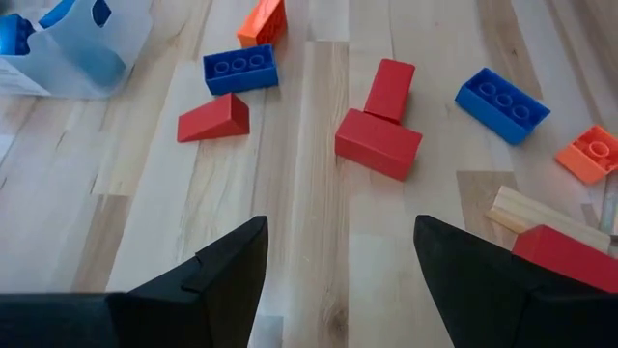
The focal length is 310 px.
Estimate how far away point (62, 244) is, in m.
0.239
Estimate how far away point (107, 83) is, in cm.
29.2
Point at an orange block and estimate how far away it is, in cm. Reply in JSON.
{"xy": [263, 29], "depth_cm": 29.5}
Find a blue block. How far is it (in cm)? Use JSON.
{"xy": [490, 98], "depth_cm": 26.0}
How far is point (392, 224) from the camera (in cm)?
23.7
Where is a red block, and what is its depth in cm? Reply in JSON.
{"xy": [374, 141], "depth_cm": 23.4}
